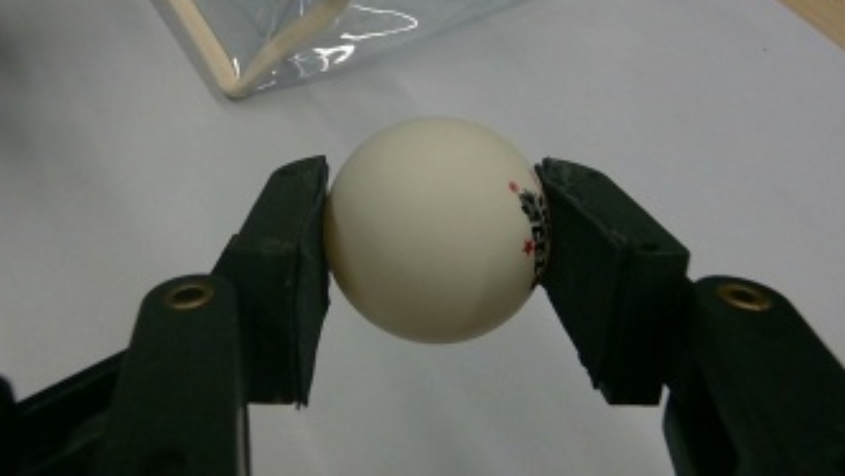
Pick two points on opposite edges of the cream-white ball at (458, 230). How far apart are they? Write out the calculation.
Actual span ~ 3.1 cm
Edges: (327, 230), (551, 230)
Span in pixels = 551 - 327 = 224 px
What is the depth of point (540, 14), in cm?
31.2
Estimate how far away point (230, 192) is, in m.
0.226
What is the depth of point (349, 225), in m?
0.075
